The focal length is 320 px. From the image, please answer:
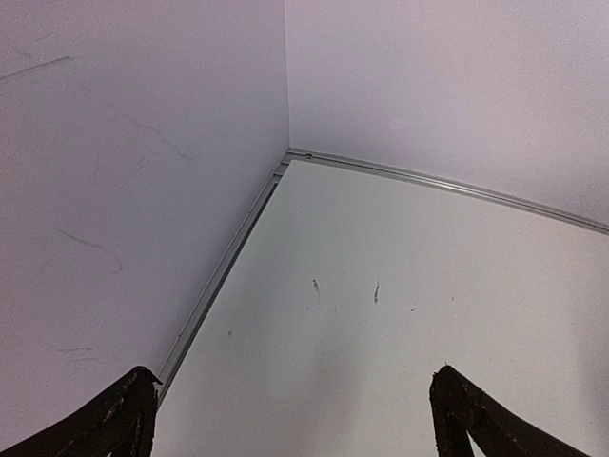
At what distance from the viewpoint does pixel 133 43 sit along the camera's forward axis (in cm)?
17.8

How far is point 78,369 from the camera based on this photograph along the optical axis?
0.583ft

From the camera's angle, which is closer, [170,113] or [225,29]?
[170,113]

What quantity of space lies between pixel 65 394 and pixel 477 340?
359 mm

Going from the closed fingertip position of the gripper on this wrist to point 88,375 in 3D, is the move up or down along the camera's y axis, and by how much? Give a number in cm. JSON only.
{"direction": "down", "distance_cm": 6.1}

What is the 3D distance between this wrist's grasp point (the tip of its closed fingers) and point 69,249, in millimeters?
161

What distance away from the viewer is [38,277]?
14.4cm

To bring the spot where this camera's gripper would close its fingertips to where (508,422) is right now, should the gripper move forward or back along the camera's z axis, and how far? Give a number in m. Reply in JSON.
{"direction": "back", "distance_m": 0.036}

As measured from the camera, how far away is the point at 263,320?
30.4 cm

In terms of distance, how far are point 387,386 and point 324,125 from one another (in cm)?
37.6

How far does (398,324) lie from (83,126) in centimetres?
30.7

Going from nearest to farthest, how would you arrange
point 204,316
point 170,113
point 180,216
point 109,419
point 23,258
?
1. point 109,419
2. point 23,258
3. point 170,113
4. point 180,216
5. point 204,316

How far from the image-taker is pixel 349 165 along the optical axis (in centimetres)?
49.4

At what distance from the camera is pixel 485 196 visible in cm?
42.6

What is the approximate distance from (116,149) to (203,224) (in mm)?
138

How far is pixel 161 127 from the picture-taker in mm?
230

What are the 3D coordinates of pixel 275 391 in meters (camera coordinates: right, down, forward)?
(-0.018, 0.147, 0.255)

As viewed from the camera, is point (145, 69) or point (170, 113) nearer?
point (145, 69)

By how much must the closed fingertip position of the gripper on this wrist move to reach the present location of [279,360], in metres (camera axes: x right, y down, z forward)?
(-0.016, 0.073, 0.182)

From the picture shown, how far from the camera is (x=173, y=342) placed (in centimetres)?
29.3

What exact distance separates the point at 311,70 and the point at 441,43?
7.30 inches

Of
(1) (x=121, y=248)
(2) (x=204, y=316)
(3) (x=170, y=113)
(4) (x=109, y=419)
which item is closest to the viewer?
(4) (x=109, y=419)

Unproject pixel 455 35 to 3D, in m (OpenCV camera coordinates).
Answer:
(0.198, -0.232, 0.324)

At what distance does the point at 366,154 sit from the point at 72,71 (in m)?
0.429

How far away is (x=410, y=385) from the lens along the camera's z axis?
0.252m

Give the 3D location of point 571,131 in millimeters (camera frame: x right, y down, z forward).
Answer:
(389, -128, 331)

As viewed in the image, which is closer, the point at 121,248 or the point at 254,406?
the point at 121,248
